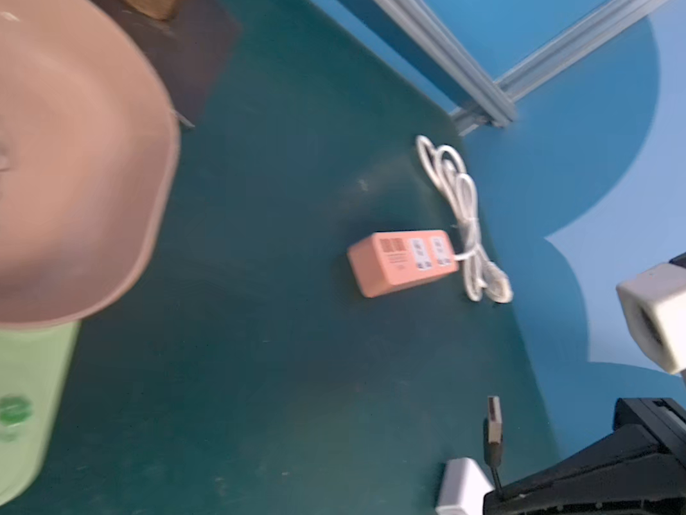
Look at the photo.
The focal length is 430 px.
What's the depth of the point at (477, 473) in this frame? Round it.
Answer:
37 centimeters
Check if the point at (61, 24) is closer to camera than the point at (479, 412).
Answer:
yes
In this picture, how far from the camera is the point at (423, 346)? Round it.
Answer:
43 centimeters
Please report the distance between the lens and the point at (74, 42). Round it.
Answer:
20 centimeters
Let me know whether the point at (192, 339) is farther from the camera than 18 centimeters.
Answer:
yes
Quick one: depth of the point at (224, 59)? Round it.
Answer:
36 centimeters
